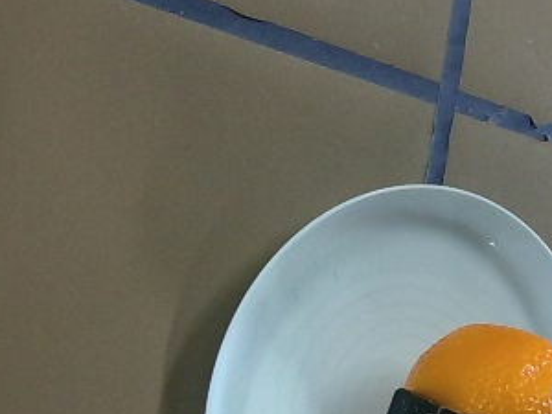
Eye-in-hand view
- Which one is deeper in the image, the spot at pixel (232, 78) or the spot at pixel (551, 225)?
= spot at pixel (551, 225)
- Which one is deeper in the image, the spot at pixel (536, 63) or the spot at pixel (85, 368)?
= spot at pixel (536, 63)
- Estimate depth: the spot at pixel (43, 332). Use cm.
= 30.5
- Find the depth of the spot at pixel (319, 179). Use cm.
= 35.0
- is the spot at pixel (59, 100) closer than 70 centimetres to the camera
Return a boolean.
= true
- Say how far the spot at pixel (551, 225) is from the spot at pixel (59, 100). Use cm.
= 22.9
